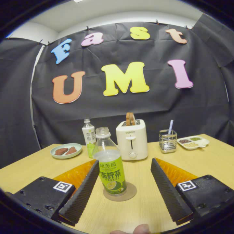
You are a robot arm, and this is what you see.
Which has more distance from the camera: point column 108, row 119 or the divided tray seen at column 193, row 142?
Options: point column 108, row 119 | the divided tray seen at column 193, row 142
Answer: point column 108, row 119
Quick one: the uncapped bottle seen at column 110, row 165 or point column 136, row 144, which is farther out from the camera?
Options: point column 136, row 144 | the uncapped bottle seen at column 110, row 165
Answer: point column 136, row 144
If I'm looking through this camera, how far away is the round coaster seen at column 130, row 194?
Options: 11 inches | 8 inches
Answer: 8 inches
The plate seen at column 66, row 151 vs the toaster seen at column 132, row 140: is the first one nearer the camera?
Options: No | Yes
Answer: No
